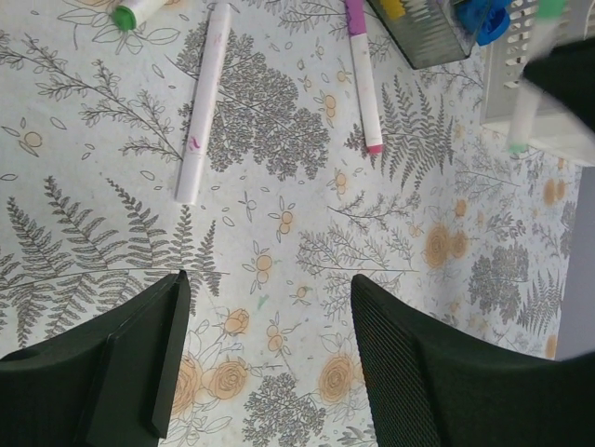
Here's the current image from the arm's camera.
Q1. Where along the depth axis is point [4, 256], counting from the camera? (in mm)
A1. 182 millimeters

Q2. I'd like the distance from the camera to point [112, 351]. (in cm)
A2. 7.8 centimeters

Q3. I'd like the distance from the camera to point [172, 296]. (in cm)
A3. 12.3 centimeters

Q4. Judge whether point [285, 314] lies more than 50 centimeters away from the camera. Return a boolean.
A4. false

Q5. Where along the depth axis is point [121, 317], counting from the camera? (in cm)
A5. 9.6 centimeters

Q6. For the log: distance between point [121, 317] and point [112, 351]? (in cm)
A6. 1.9 centimeters

